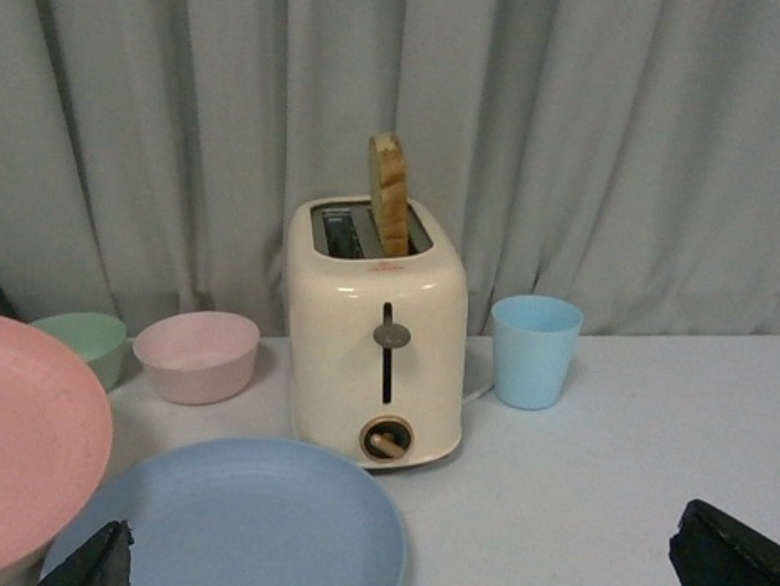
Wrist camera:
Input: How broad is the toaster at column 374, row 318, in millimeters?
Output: 126mm
